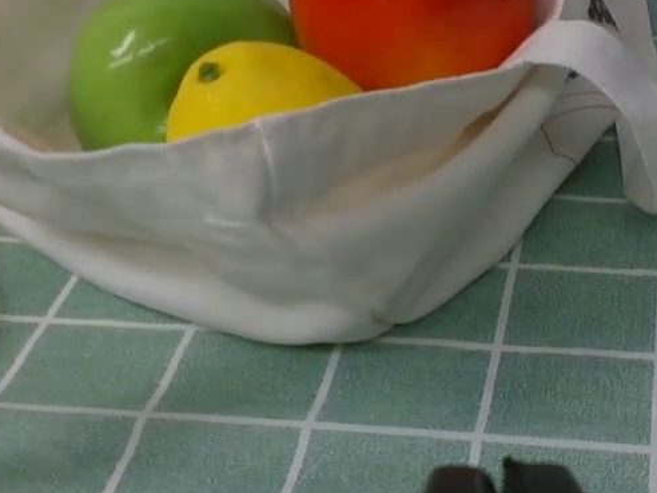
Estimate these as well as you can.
At which pixel can you see the bag, and how far away, in centimetres? If something is missing from the image, reply "n/a". (x=273, y=206), 28.7 cm
What is the true 3D distance from point (x=152, y=106) to point (x=509, y=122)? 10.0 cm
